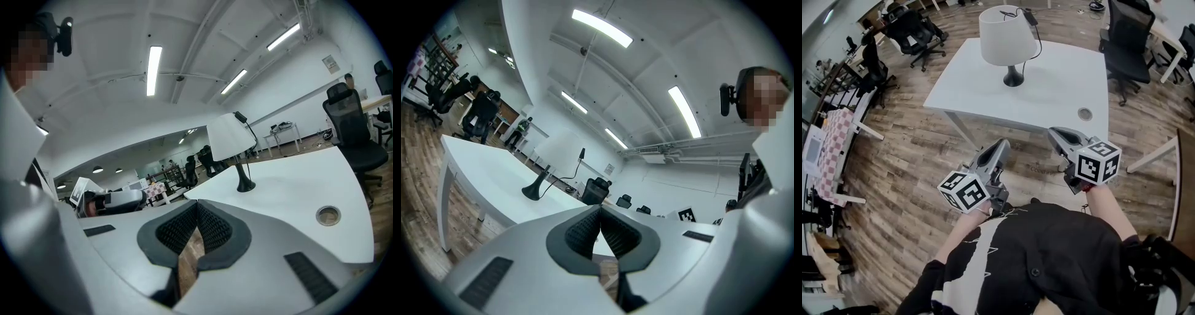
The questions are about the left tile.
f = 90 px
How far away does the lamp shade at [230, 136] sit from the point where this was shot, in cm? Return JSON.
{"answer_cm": 35.3}

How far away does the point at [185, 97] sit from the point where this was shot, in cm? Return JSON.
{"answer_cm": 353.0}

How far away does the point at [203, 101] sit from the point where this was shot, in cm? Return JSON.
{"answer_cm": 414.0}

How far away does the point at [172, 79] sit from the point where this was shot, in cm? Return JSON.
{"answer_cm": 242.1}

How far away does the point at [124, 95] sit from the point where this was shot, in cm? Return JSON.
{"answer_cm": 216.5}

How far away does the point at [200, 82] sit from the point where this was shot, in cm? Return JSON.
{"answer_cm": 293.8}

